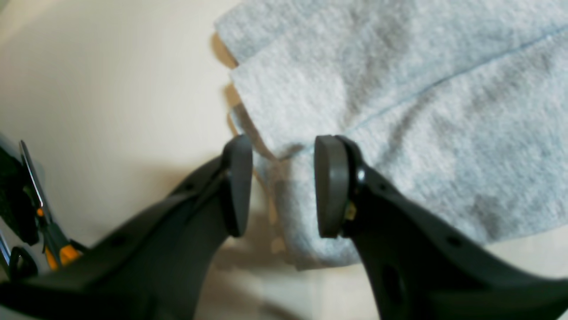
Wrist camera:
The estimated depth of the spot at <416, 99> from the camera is 0.136 m.
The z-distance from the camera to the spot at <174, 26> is 0.188 m.
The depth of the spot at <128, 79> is 0.217 m.
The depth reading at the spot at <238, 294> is 0.231 m.
